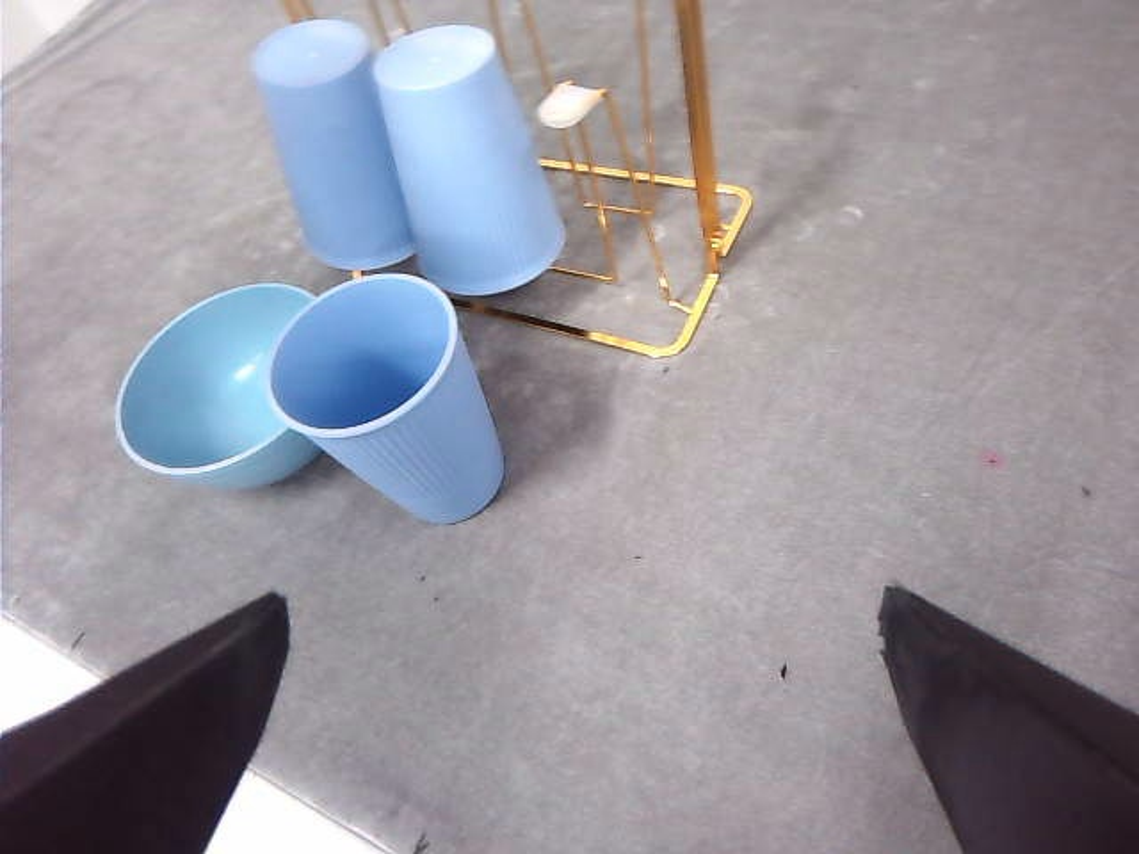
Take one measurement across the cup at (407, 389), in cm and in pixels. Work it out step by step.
Real size ≈ 11.2 cm
Edge pixels: (303, 313), (502, 458)
Apparent size = √((502 - 303)² + (458 - 313)²) = 246 px
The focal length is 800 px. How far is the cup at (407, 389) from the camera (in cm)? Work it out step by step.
Distance = focal length × real size / apparent size = 800 × 11.2 / 246 = 36.4 cm
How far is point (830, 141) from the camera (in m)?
0.488
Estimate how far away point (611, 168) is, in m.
0.519
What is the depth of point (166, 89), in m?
0.707
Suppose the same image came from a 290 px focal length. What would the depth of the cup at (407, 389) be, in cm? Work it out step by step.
Distance = focal length × real size / apparent size = 290 × 11.2 / 246 = 13.2 cm
